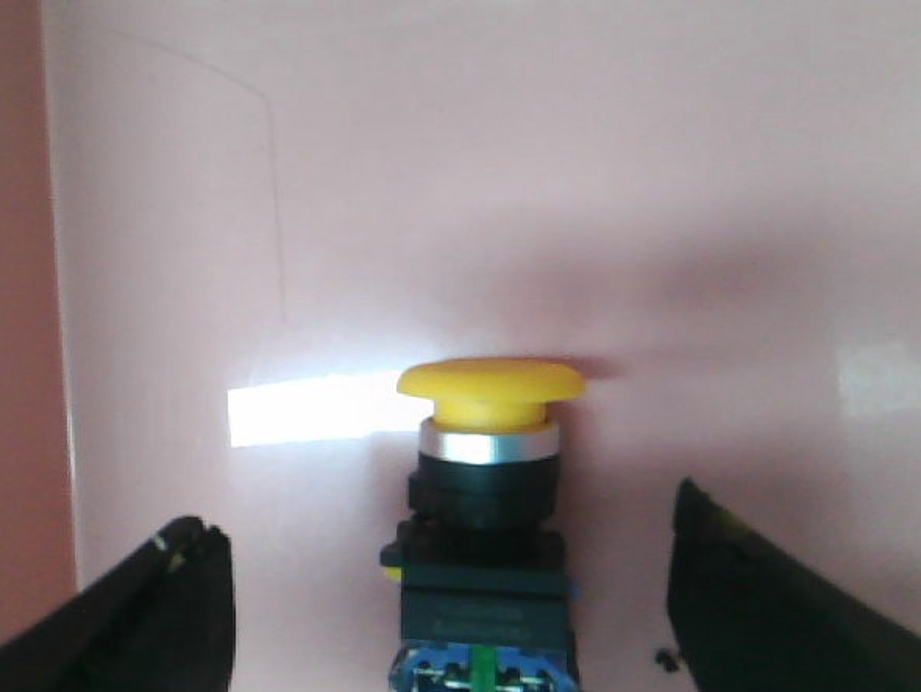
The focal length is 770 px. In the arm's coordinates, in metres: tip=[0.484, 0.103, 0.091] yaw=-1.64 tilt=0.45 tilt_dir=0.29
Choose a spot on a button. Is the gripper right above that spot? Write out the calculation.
Button: at (483, 547)
Where the gripper would land: (479, 528)
Offset right in the picture ≈ 0.000 m
Offset up in the picture ≈ -0.004 m
Picture right, in the arm's axes = (cos(yaw), sin(yaw)) = (cos(-1.64), sin(-1.64)) = (-0.069, -0.998)
Picture up, in the arm's axes = (-sin(yaw), cos(yaw)) = (0.998, -0.069)
Move = offset right · picture right + offset up · picture up = 0.000 · (-0.069, -0.998) + (-0.004) · (0.998, -0.069) = (-0.004, 0.000) m
New position = tip + move = (0.484, 0.103) + (-0.004, 0.000) = (0.480, 0.103) m
Distance to move = √((-0.004)² + 0.000²) = 0.004 m
Lined up (within 0.02 m)? 0.004 < 0.02, so yes
